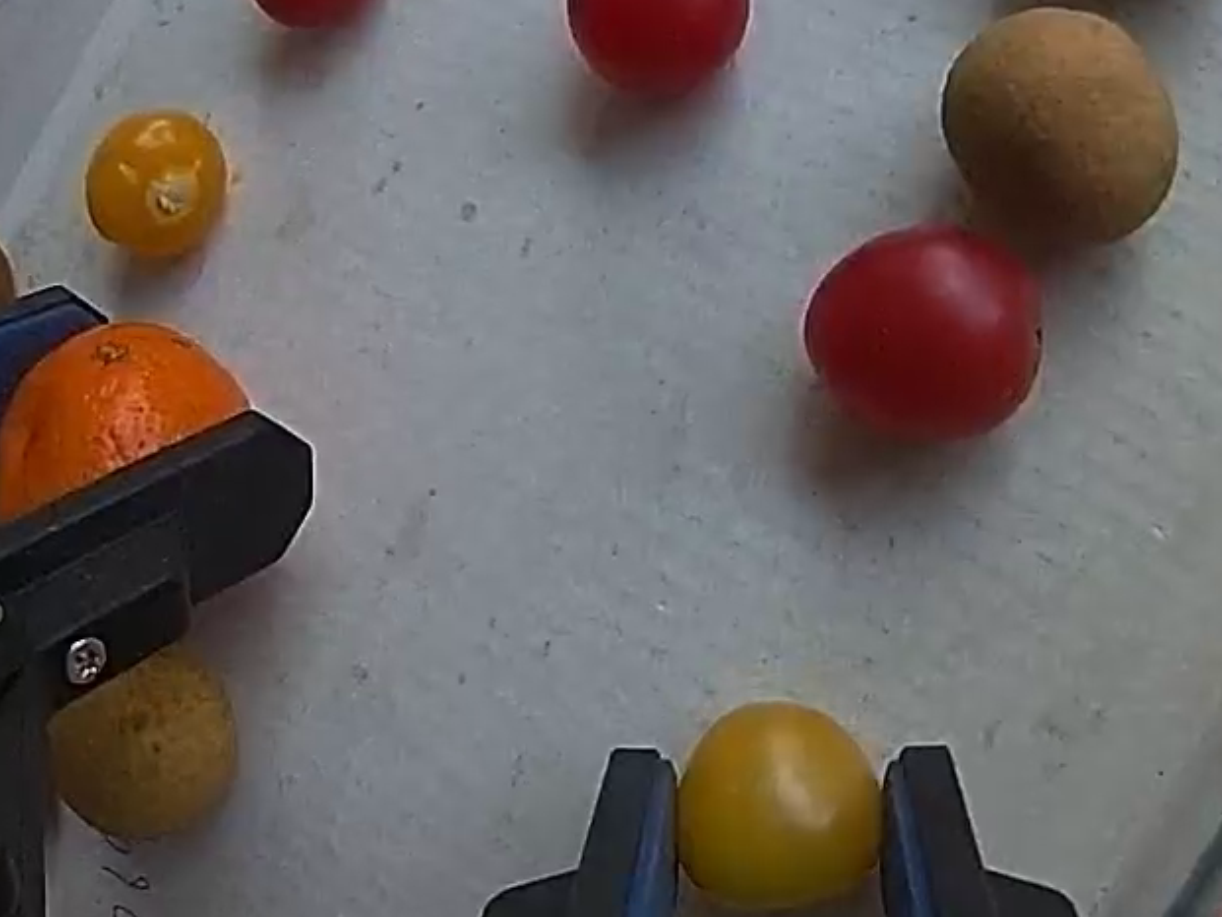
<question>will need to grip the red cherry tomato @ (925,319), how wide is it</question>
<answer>about 0.024 m</answer>
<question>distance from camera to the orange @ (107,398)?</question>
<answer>about 0.128 m</answer>
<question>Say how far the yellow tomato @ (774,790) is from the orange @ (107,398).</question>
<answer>about 0.090 m</answer>
